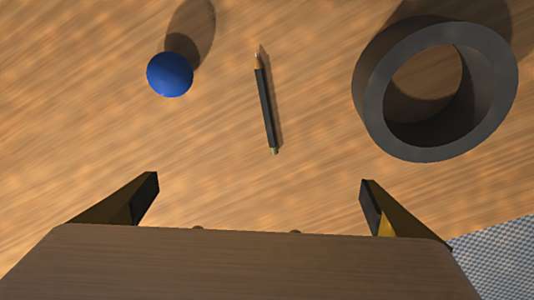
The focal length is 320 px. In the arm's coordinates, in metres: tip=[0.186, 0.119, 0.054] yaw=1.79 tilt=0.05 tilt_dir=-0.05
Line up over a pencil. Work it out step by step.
Pencil: pixel (265, 106)
Spot straight below the gripper: (269, 107)
Error right in the image ≈ -0.004 m
Error up in the image ≈ 0.002 m
Image right, in the arm's axes = (cos(yaw), sin(yaw)) = (cos(1.79), sin(1.79)) = (-0.217, 0.976)
Image up, in the arm's axes = (-sin(yaw), cos(yaw)) = (-0.976, -0.217)
Move = error right × image right + error up × image up = -0.004 × (-0.217, 0.976) + 0.002 × (-0.976, -0.217) = (-0.001, -0.004) m
Target = tip + move = (0.186, 0.119) + (-0.001, -0.004) = (0.185, 0.115) m
Length of the move = √((-0.001)² + (-0.004)²) = 0.004 m
Lined up before moving (within 0.02 m)? 0.004 < 0.02, so yes
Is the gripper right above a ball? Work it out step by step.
Ball: pixel (169, 74)
Spot straight below the gripper: (269, 107)
Error right in the image ≈ -0.075 m
Error up in the image ≈ 0.035 m
Image right, in the arm's axes = (cos(yaw), sin(yaw)) = (cos(1.79), sin(1.79)) = (-0.217, 0.976)
Image up, in the arm's axes = (-sin(yaw), cos(yaw)) = (-0.976, -0.217)
Move = error right × image right + error up × image up = -0.075 × (-0.217, 0.976) + 0.035 × (-0.976, -0.217) = (-0.018, -0.081) m
Target = tip + move = (0.186, 0.119) + (-0.018, -0.081) = (0.168, 0.038) m
Length of the move = √((-0.018)² + (-0.081)²) = 0.083 m
Lined up (within 0.02 m)? 0.083 ≥ 0.02, so no
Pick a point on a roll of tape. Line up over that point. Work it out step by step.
Roll of tape: pixel (466, 107)
Spot straight below the gripper: (269, 107)
Error right in the image ≈ 0.155 m
Error up in the image ≈ 0.012 m
Image right, in the arm's axes = (cos(yaw), sin(yaw)) = (cos(1.79), sin(1.79)) = (-0.217, 0.976)
Image up, in the arm's axes = (-sin(yaw), cos(yaw)) = (-0.976, -0.217)
Move = error right × image right + error up × image up = 0.155 × (-0.217, 0.976) + 0.012 × (-0.976, -0.217) = (-0.045, 0.149) m
Target = tip + move = (0.186, 0.119) + (-0.045, 0.149) = (0.141, 0.268) m
Length of the move = √((-0.045)² + 0.149²) = 0.156 m
Lined up before moving (within 0.02 m)? 0.156 ≥ 0.02, so no
